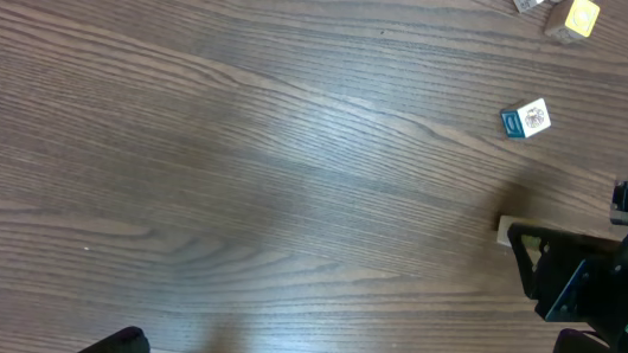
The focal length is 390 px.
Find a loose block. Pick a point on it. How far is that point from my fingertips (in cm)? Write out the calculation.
Where the fingertips would meet: at (340, 350), depth ≈ 9.5 cm
Loose block: at (525, 120), depth ≈ 37.6 cm
Ahead = object depth − fingertip depth = 37.6 − 9.5 = 28.1 cm
Right of the fingertips ≈ 17.8 cm
Down from the fingertips ≈ -12.6 cm
Distance = √(ahead² + right² + down²) = √(28.1² + 17.8² + (-12.6)²) = 35.6 cm
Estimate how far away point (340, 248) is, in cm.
39.7
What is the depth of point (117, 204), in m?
0.348
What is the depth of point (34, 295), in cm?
34.9
